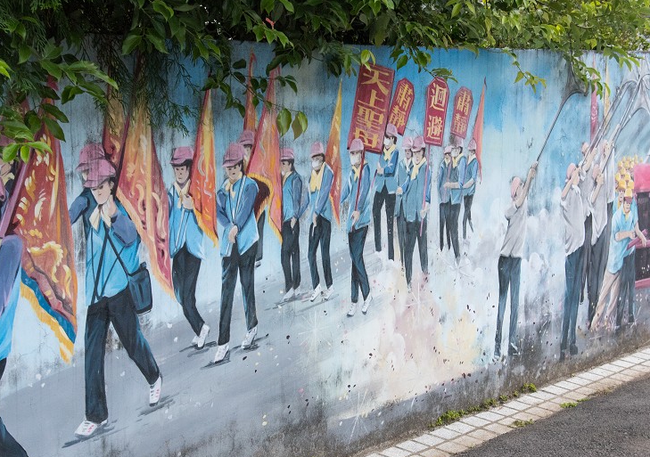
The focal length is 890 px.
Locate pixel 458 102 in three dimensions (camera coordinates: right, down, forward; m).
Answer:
(0.92, -0.87, 6.15)

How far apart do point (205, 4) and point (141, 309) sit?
153 cm

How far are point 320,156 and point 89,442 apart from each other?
82.6 inches

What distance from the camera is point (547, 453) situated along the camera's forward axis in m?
5.80

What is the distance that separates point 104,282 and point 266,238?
1.06 metres

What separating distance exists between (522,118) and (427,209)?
4.11 ft

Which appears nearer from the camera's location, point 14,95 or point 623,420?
point 14,95

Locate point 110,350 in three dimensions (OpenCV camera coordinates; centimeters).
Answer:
(-105, 60, 432)

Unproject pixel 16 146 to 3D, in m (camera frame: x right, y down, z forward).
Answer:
(-1.16, -0.31, 3.34)

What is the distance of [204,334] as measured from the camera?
15.6ft

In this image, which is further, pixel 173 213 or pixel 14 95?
pixel 173 213

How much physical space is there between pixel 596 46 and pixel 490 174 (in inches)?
60.5

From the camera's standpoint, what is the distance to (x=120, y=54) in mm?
4169

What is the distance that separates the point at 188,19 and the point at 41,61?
73 cm

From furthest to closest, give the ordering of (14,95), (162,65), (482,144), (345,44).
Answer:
(482,144), (345,44), (162,65), (14,95)

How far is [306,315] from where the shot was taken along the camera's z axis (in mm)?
5285

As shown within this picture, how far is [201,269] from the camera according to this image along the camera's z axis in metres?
4.70

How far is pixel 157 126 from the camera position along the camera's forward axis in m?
4.40

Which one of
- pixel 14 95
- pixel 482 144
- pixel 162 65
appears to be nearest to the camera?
pixel 14 95

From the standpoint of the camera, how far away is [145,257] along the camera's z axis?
4.42 m

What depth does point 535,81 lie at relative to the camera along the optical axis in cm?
653

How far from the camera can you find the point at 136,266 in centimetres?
439
